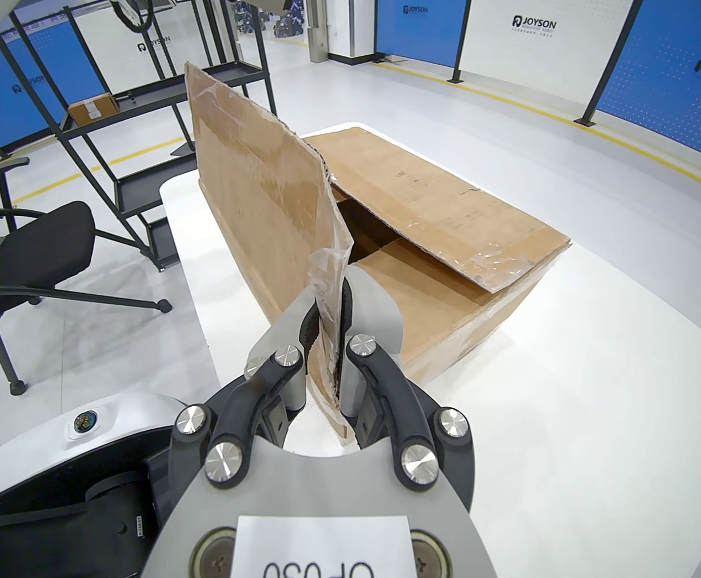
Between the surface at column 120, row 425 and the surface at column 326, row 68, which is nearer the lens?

That would be the surface at column 120, row 425.

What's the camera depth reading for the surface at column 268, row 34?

Close to 362 cm.

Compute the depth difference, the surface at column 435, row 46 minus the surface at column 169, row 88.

175 cm behind.

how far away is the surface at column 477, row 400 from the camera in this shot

Its depth is about 31 cm.

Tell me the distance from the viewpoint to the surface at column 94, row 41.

The surface at column 94, row 41 sits about 212 cm away.

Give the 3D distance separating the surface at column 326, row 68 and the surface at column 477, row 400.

Approximately 442 cm.

